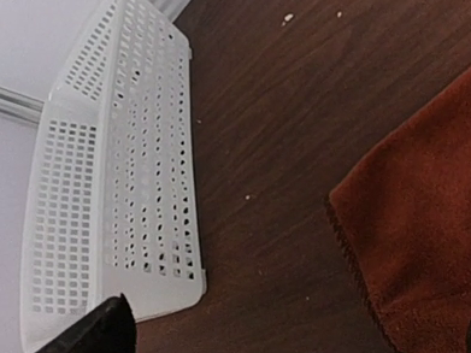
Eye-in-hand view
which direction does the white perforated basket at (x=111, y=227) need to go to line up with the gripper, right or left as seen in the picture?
Right.
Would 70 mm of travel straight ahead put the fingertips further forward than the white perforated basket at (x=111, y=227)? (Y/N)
N.
